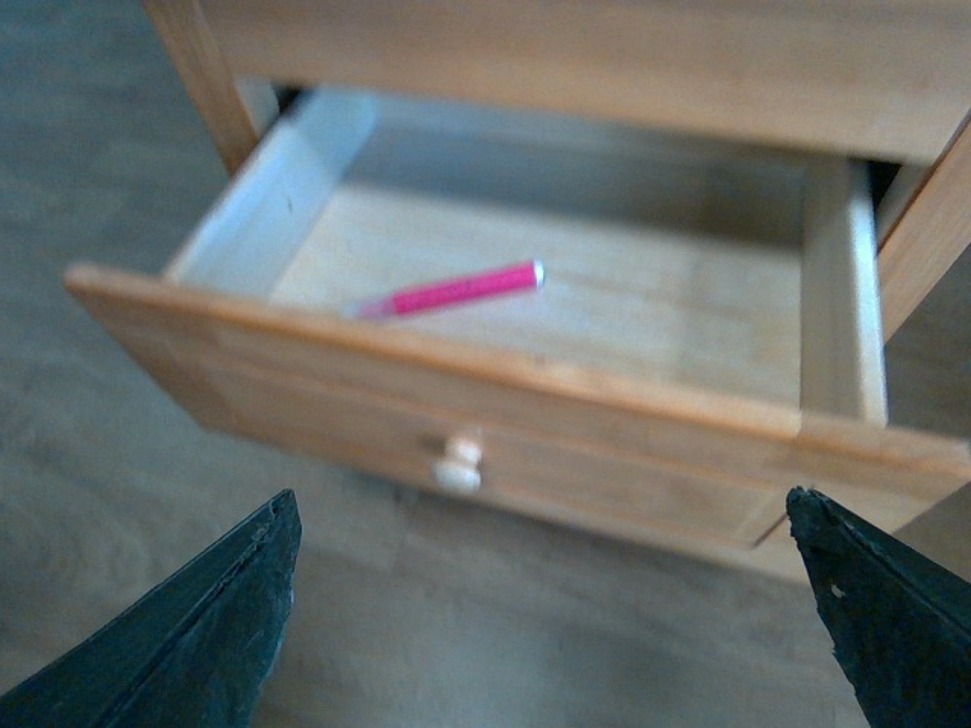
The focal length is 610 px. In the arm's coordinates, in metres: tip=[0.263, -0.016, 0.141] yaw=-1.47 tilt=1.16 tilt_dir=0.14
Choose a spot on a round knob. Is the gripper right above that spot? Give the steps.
Round knob: pixel (455, 463)
Where the gripper would land: below the picture
Gap right in the picture: about -0.036 m
Gap up in the picture: about 0.093 m
Picture right, in the arm's axes = (cos(yaw), sin(yaw)) = (cos(-1.47), sin(-1.47)) = (0.101, -0.995)
Picture up, in the arm's axes = (-sin(yaw), cos(yaw)) = (0.995, 0.101)
Move = gap right * picture right + gap up * picture up = -0.036 * (0.101, -0.995) + 0.093 * (0.995, 0.101) = (0.089, 0.045) m
Goal = tip + move = (0.263, -0.016) + (0.089, 0.045) = (0.352, 0.029) m
Distance to move = sqrt(0.089^2 + 0.045^2) = 0.100 m
Lined up (within 0.02 m)? 0.100 >= 0.02, so no
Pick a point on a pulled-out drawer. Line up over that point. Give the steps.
Pulled-out drawer: pixel (455, 379)
Where the gripper would land: below the picture
Gap right in the picture: about -0.028 m
Gap up in the picture: about 0.096 m
Picture right, in the arm's axes = (cos(yaw), sin(yaw)) = (cos(-1.47), sin(-1.47)) = (0.101, -0.995)
Picture up, in the arm's axes = (-sin(yaw), cos(yaw)) = (0.995, 0.101)
Move = gap right * picture right + gap up * picture up = -0.028 * (0.101, -0.995) + 0.096 * (0.995, 0.101) = (0.093, 0.038) m
Goal = tip + move = (0.263, -0.016) + (0.093, 0.038) = (0.356, 0.022) m
Distance to move = sqrt(0.093^2 + 0.038^2) = 0.100 m
Lined up before moving (within 0.02 m)? 0.100 >= 0.02, so no
